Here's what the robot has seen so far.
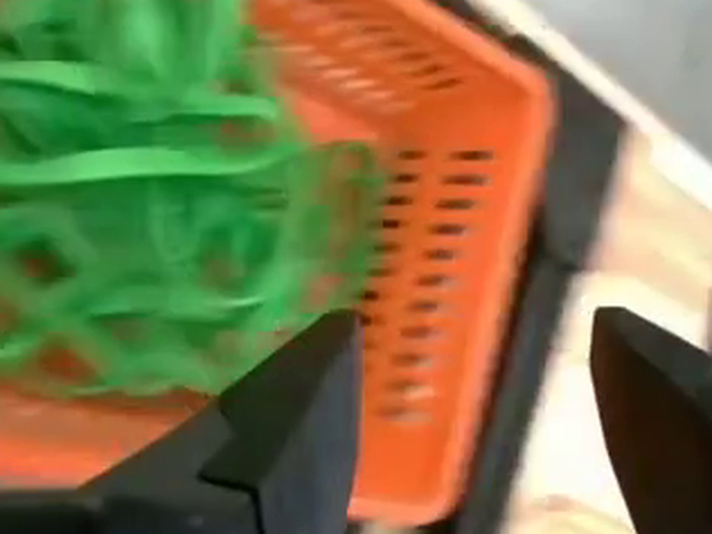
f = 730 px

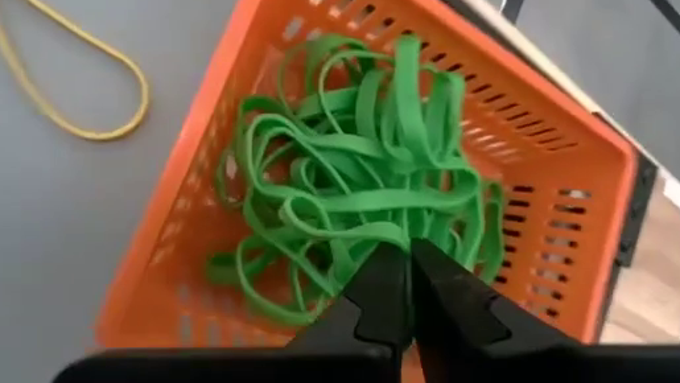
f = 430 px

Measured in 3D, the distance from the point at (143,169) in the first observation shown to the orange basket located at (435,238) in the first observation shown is 8 cm.
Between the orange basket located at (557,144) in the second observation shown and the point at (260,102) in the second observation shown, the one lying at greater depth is the orange basket located at (557,144) in the second observation shown.
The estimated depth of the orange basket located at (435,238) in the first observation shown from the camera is 19 cm.
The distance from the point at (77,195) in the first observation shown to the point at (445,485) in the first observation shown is 10 cm.
